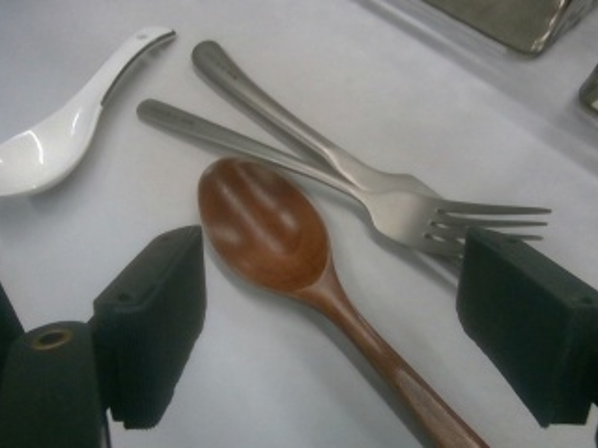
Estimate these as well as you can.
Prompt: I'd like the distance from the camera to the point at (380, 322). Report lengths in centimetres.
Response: 15.3 centimetres

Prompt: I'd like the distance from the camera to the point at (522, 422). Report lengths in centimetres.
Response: 13.5 centimetres

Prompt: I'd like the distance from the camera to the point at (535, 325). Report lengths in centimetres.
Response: 7.5 centimetres

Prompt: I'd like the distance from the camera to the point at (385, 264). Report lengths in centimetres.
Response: 16.3 centimetres

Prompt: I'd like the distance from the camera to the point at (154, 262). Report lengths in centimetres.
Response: 8.0 centimetres

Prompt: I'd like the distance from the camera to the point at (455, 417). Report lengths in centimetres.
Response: 13.3 centimetres

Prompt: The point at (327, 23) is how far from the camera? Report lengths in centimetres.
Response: 22.8 centimetres

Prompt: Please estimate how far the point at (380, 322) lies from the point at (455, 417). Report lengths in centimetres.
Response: 3.9 centimetres

